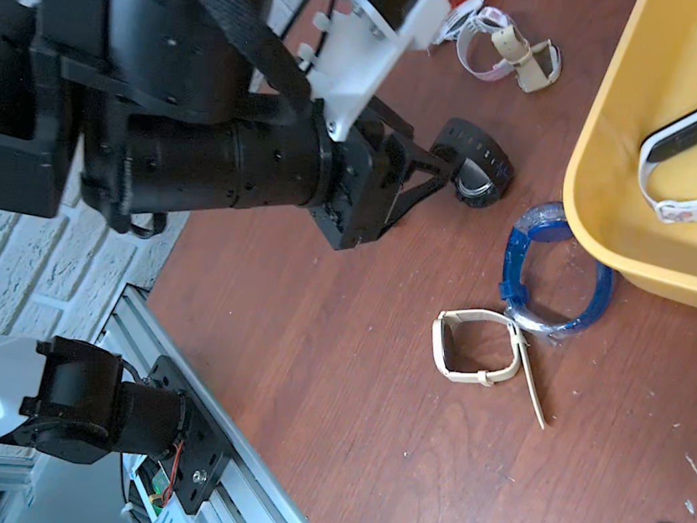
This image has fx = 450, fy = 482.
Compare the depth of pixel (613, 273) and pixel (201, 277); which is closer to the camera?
Pixel (613, 273)
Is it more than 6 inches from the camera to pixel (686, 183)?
Yes
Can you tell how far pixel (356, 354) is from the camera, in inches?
14.6 inches
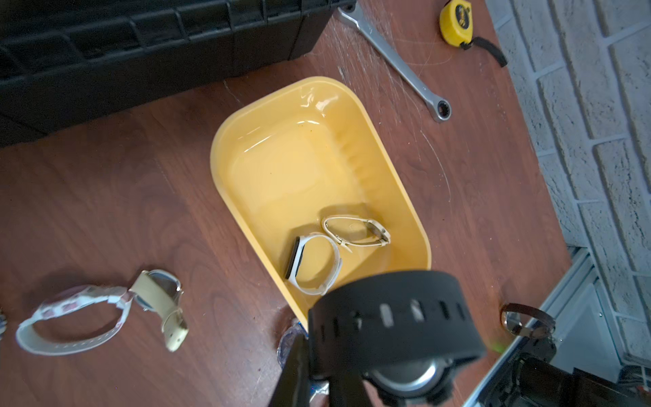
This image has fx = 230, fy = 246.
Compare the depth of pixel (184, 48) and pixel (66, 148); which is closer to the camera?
Pixel (184, 48)
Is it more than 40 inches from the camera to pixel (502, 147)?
No
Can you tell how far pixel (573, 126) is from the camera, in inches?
17.0 inches
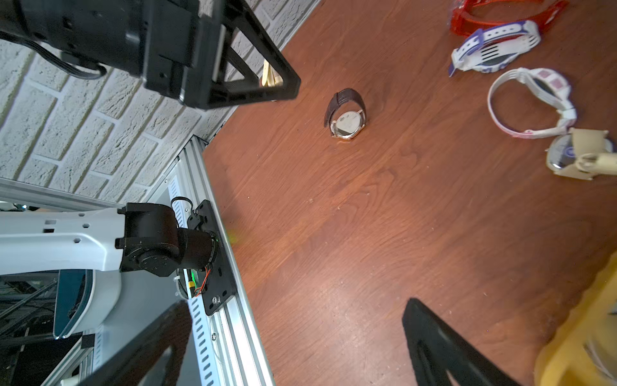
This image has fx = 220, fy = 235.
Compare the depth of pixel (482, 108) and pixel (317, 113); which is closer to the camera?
Pixel (482, 108)
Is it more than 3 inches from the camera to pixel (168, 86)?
Yes
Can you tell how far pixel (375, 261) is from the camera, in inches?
9.7 inches
